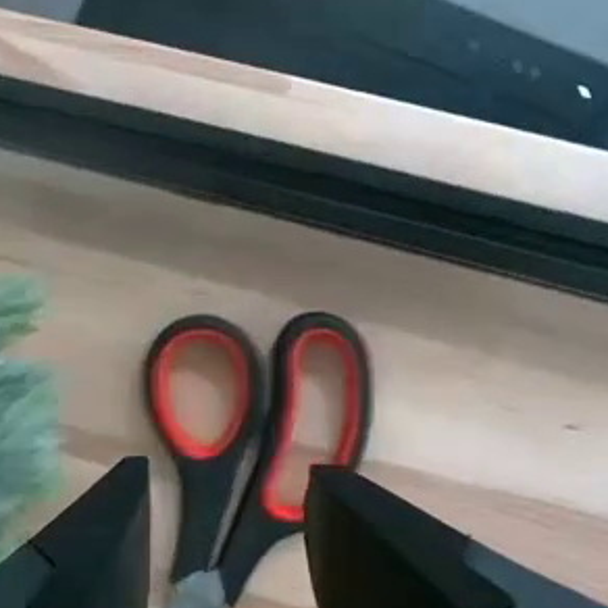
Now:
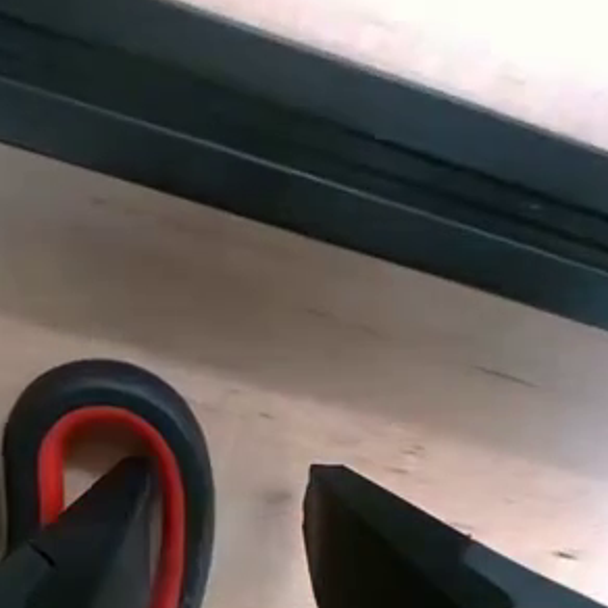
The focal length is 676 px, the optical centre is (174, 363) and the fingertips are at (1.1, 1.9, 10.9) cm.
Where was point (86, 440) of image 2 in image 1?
[314, 347]
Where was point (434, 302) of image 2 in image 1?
[514, 293]
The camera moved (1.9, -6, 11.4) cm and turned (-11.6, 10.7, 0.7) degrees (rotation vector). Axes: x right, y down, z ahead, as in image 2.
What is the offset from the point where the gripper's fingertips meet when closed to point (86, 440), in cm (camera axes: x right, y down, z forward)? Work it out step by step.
In image 1: (314, 347)
Lens distortion: small
With the camera's turn undone = (314, 347) rotated by (11.6, -10.7, -0.7) degrees = (186, 208)
Parallax in y = 208 − 440 = -232 px
Pixels from centre = 208 − 363 = -155 px
Depth = (focal length × move down − pixels from centre × move ahead) / parallax = (676 × (-6) − (-155) × 11.4) / (-232) = (-4056 − (-1767)) / (-232) = -2289 / (-232) = 9.9 cm
Right of the camera = (x − centre x) × depth / focal length = (86 − 174) × 9.9 / 676 = -1.3 cm
Down from the camera = (y − centre y) × depth / focal length = (440 − 363) × 9.9 / 676 = 1.1 cm
From the fingertips = (right, down, depth) − fingertips = (-1.3, 1.1, 9.9) − (1.1, 1.9, 10.9) = (-2.4, -0.8, -1.0) cm
Would closing now pinch that exact spot? maybe
